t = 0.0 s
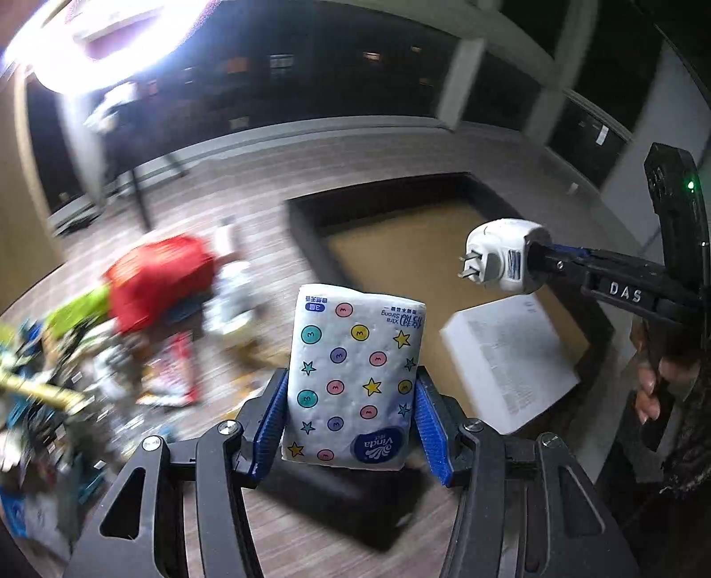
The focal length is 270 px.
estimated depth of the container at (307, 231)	25.2 cm
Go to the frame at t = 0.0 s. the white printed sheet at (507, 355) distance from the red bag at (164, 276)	31.0 cm
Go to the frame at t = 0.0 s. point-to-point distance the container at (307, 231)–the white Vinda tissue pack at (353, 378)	18.1 cm
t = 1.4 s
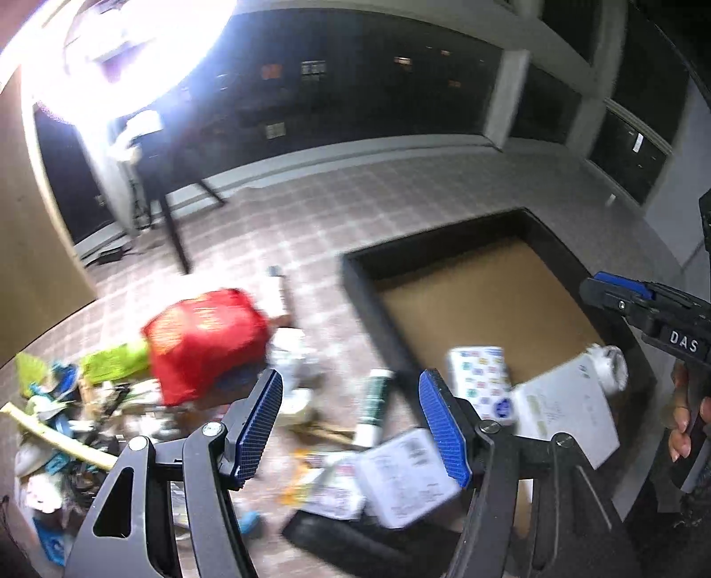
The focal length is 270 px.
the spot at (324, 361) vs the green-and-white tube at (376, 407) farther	The spot at (324, 361)
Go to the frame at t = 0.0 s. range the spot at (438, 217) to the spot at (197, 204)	35.3 cm
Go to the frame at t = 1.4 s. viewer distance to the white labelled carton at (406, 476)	16.9 cm
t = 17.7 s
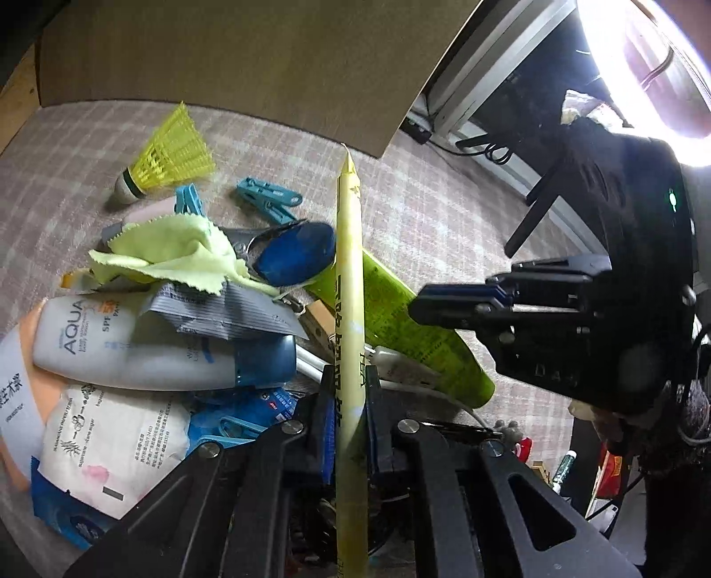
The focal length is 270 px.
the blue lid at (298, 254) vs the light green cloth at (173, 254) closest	The light green cloth
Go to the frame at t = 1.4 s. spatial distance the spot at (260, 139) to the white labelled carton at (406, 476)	52.1 cm
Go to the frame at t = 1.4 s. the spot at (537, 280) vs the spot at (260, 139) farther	The spot at (260, 139)
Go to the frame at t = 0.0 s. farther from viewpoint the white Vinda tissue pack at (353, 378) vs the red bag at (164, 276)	The red bag
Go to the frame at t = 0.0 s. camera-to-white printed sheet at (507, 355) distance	21.4 cm
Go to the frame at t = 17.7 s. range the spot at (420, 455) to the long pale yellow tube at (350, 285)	7.0 cm
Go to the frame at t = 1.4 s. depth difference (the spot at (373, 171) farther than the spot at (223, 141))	8.8 cm
